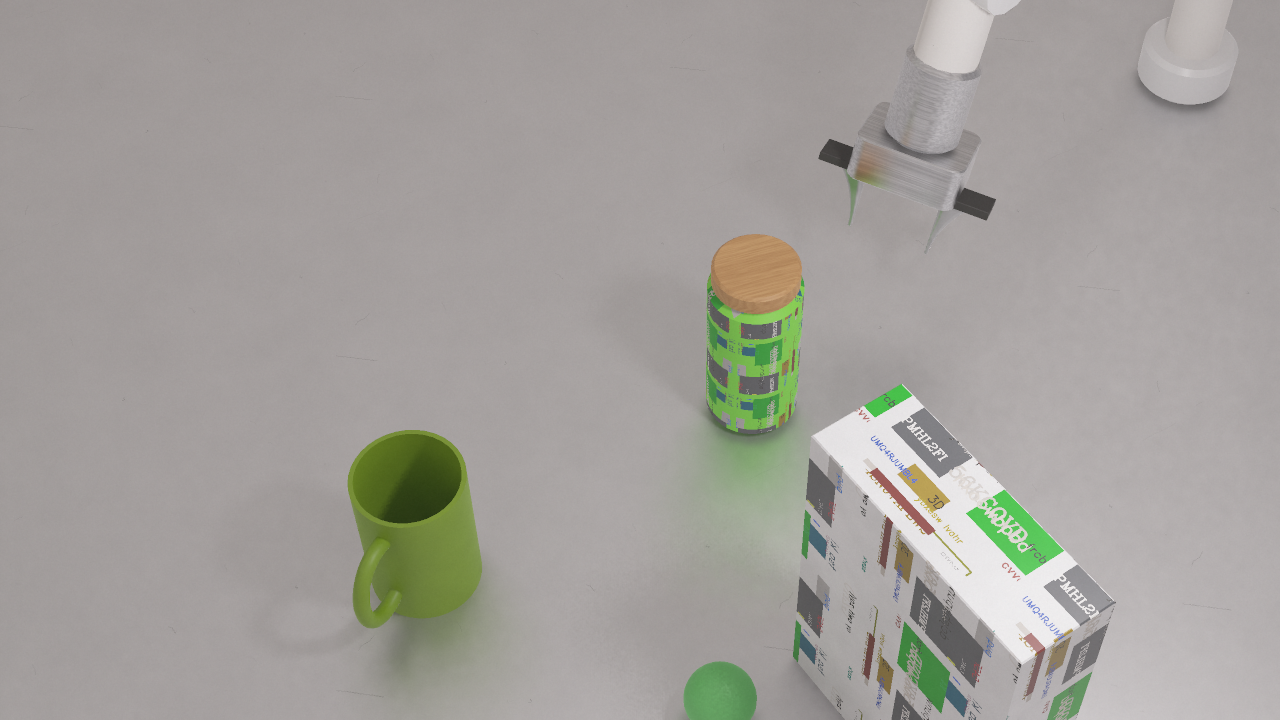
> Which has the larger depth value, the box at (934, 581) or point (390, 464)?
point (390, 464)
> How far away from the viewer does the ball at (720, 693) sit? I need it in centimetres. Leave out the unit.
106.2
> Which object, the mug at (415, 552) or point (399, 81), has more distance to the camera?
point (399, 81)
> What's the camera's distance to the jar at (753, 333)? I need it in centimetres. Leave out the unit.
113.8
> depth of point (389, 435)
I need it in centimetres. Leave out the unit.
110.7
> Point (922, 646) vs point (787, 509), which is nearer the lens?
point (922, 646)
> From the camera's point of view, is point (1175, 52) or point (1023, 529) farther away?
point (1175, 52)
